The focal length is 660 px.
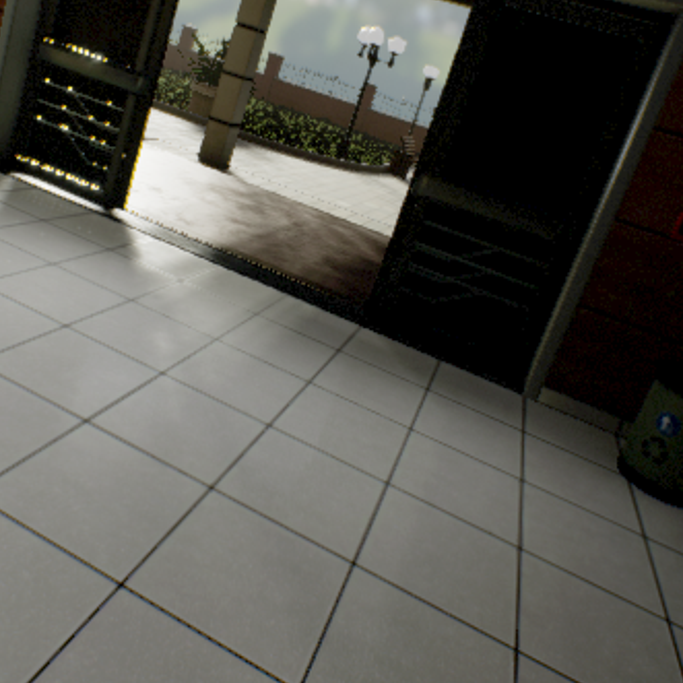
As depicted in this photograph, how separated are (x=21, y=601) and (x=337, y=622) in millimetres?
803

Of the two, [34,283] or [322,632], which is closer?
[322,632]

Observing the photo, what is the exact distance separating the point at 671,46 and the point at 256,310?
2.55 meters

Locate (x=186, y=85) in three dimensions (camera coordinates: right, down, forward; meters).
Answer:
(-5.42, -8.93, 21.47)

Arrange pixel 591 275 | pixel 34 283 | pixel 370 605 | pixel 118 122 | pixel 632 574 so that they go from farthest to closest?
pixel 118 122, pixel 591 275, pixel 34 283, pixel 632 574, pixel 370 605

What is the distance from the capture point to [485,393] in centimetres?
377

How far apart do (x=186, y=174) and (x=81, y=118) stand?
1.89 meters

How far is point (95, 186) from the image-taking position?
4.61 m

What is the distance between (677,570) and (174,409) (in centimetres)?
200

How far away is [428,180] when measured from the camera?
12.6 feet

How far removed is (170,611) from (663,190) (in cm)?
303

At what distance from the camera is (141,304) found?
330 centimetres

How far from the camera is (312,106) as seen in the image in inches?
1079

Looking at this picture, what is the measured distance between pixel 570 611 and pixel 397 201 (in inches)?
455

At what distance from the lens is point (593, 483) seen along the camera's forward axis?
3.22m

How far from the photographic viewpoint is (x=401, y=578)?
7.17 ft

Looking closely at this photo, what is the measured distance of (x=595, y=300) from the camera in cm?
368

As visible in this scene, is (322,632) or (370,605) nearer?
(322,632)

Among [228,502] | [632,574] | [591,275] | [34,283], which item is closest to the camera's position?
[228,502]

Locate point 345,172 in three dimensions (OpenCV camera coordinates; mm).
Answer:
(67, -3988, 14916)

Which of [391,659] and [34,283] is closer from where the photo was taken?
[391,659]

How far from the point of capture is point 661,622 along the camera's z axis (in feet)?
8.08

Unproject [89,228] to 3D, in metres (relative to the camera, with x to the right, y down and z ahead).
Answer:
(-1.62, -0.74, 4.06)
